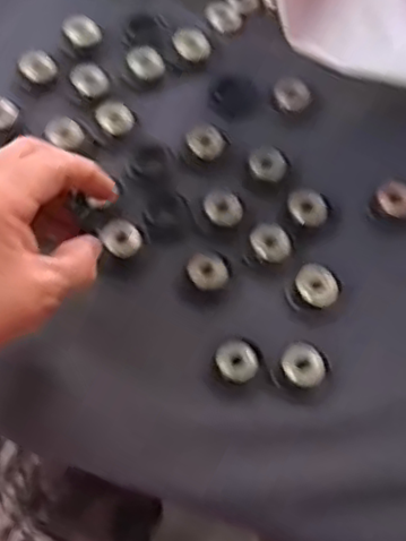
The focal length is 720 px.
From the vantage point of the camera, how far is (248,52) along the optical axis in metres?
0.520

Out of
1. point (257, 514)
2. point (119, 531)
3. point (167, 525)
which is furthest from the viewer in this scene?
point (167, 525)

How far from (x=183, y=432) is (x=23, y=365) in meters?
0.099

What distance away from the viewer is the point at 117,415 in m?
0.395

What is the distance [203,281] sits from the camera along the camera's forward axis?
0.428 metres

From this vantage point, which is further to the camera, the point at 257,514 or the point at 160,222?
the point at 160,222

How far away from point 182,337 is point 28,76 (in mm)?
220

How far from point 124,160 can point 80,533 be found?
0.799 ft

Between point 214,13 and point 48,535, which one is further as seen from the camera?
point 214,13

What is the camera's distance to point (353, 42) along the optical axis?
46.9cm

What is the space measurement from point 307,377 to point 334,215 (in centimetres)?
11.1

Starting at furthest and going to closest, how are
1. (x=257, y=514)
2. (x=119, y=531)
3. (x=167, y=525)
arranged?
(x=167, y=525), (x=119, y=531), (x=257, y=514)

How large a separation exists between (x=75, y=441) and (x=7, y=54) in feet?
0.984

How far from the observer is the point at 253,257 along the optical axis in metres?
0.436

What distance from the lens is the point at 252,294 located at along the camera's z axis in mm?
425

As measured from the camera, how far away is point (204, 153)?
18.55 inches

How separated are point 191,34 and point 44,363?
0.251 m

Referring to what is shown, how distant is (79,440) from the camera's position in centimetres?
38.9

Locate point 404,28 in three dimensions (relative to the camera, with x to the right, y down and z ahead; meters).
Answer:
(0.120, -0.143, 0.452)

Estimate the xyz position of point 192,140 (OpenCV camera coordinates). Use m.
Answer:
(-0.007, -0.082, 0.471)

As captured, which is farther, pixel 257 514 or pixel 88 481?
pixel 88 481

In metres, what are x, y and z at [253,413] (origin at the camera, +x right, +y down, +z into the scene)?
(0.028, 0.079, 0.393)

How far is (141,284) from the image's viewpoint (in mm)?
432
